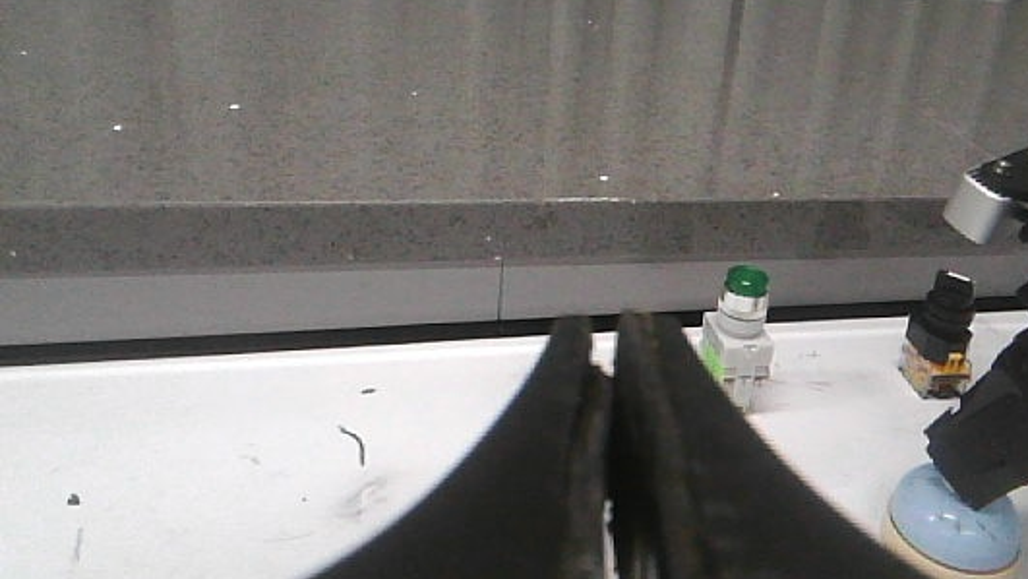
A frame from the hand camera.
1.8 centimetres wide hole, the black knob pass or not
=> Nope.
How long is the black knob in actual size? No need to be exact.
=> 8 centimetres.
How far off is the green cap from whoever took this picture? No need to be exact.
=> 52 centimetres.
